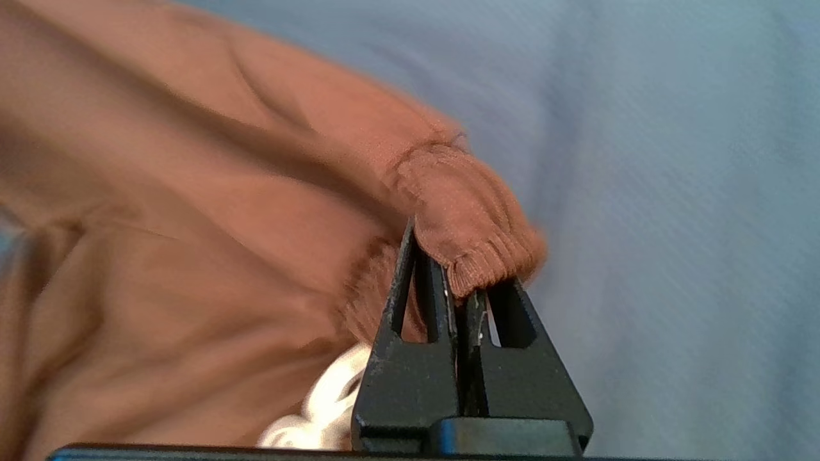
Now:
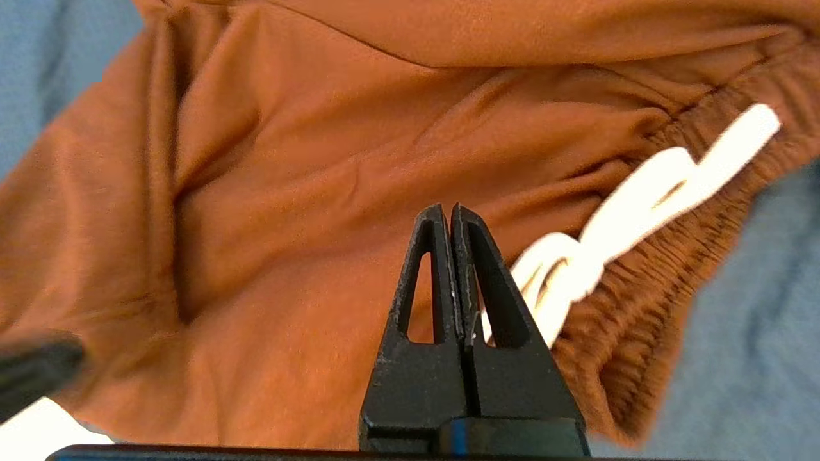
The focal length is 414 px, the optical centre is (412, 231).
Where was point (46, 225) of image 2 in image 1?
out of view
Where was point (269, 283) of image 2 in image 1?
out of view
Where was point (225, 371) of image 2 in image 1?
out of view
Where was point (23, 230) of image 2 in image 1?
out of view
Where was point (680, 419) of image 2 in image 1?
out of view
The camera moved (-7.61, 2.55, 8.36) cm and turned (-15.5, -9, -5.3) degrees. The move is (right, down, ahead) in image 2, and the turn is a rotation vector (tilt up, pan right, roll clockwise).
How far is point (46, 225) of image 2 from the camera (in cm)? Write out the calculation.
Same point in image 1: out of view, so can't triangulate
Depth ≈ 21.9 cm
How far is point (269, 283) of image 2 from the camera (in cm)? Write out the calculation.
Same point in image 1: out of view, so can't triangulate
Depth ≈ 21.2 cm
